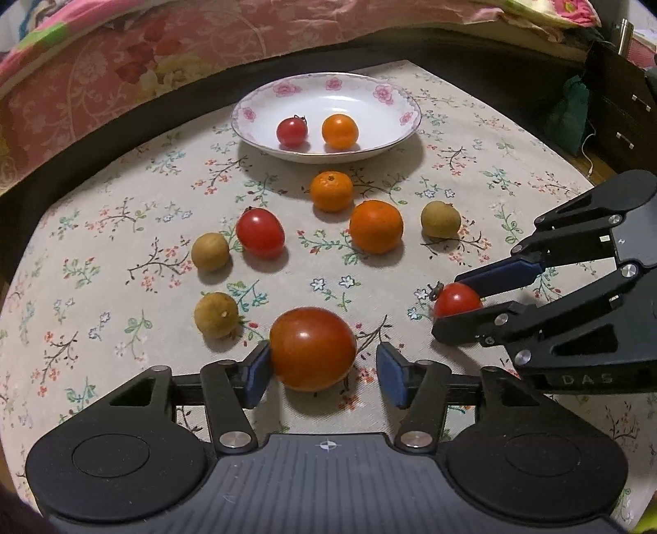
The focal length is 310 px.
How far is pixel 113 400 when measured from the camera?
0.066 metres

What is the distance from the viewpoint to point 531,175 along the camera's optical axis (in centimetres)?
25.7

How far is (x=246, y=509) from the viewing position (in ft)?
0.128

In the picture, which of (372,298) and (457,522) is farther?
(372,298)

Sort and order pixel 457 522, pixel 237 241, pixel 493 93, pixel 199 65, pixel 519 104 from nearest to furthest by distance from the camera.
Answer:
pixel 457 522 → pixel 237 241 → pixel 199 65 → pixel 493 93 → pixel 519 104

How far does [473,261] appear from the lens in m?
0.203

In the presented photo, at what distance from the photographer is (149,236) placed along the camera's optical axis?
0.723ft

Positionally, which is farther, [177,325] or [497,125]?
[497,125]

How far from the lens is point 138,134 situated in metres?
0.286

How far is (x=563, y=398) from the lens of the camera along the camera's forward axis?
0.144 meters

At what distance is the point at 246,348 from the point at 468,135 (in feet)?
1.023

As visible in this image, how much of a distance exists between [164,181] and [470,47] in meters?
0.615

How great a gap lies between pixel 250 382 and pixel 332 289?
3.79 inches

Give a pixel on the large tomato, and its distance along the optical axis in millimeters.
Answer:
[313, 348], 130 millimeters

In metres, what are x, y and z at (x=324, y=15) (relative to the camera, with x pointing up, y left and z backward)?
(0.341, 0.005, -0.292)

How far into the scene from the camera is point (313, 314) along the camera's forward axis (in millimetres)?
140

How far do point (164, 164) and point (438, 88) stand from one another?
0.373m

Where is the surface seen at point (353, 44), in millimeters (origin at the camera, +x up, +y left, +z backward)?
(331, -36, -342)
